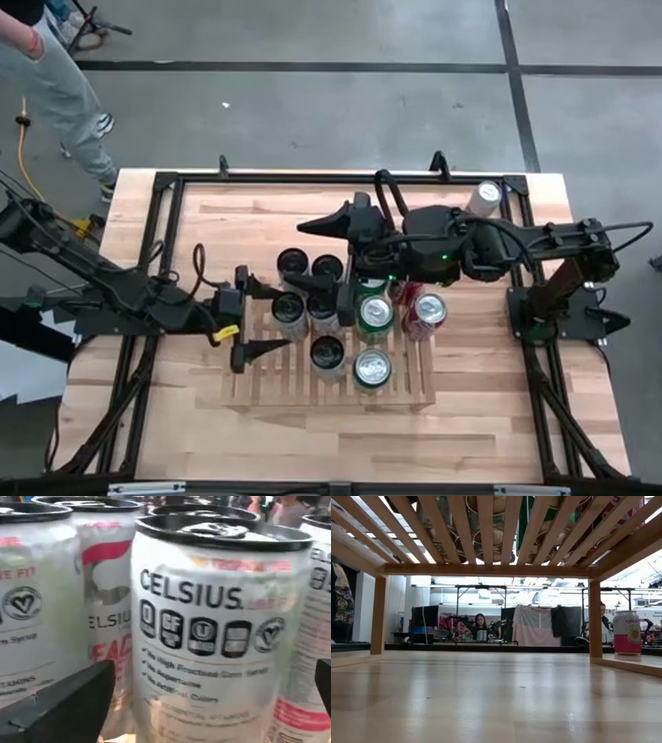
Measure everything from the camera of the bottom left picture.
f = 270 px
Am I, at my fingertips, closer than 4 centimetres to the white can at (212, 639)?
yes

